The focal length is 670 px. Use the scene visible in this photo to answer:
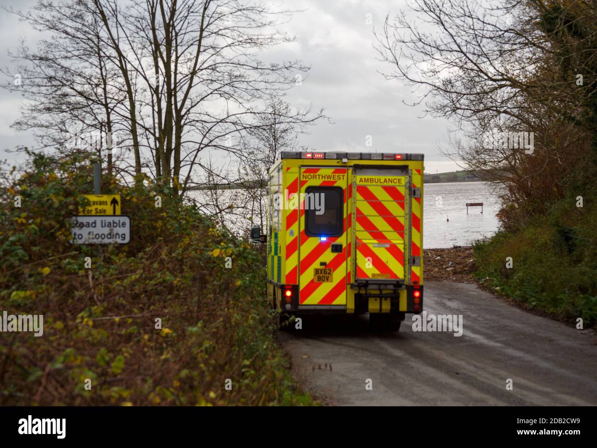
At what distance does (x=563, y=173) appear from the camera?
24568 mm

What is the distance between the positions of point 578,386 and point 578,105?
299 inches

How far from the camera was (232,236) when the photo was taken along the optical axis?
14517 mm

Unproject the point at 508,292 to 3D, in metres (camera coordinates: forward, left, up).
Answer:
(17.88, -5.63, -1.82)

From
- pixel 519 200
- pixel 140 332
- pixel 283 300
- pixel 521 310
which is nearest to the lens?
pixel 140 332

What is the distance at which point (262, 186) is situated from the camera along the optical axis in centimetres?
2027

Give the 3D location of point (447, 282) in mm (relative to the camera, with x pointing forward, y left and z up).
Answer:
(22260, -4962, -1942)

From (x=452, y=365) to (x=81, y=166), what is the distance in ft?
22.1

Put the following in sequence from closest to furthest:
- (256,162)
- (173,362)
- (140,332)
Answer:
(173,362)
(140,332)
(256,162)

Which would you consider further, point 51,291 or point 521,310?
point 521,310

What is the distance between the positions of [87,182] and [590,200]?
607 inches

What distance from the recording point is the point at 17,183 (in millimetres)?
10098

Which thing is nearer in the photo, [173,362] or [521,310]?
[173,362]

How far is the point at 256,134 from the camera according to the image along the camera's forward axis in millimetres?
19517

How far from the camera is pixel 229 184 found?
19.2m

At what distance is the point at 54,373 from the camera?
16.3 feet

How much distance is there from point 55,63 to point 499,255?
14552 millimetres

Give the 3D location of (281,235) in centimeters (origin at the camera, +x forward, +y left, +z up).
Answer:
(1181, 31, -21)

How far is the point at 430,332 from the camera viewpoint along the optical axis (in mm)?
12716

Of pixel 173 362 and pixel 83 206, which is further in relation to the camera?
pixel 83 206

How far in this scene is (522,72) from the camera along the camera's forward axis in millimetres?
18025

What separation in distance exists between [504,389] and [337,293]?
4.29 metres

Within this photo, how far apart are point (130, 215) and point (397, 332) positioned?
5402 mm
